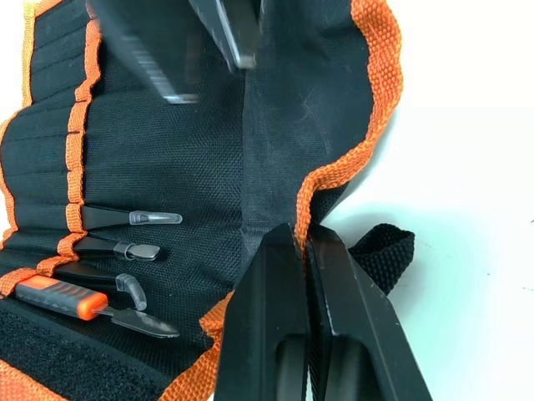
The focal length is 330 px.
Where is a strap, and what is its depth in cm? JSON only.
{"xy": [385, 251], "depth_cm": 8.5}
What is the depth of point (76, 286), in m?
0.138
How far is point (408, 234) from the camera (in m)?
0.092
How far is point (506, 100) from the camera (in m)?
0.087
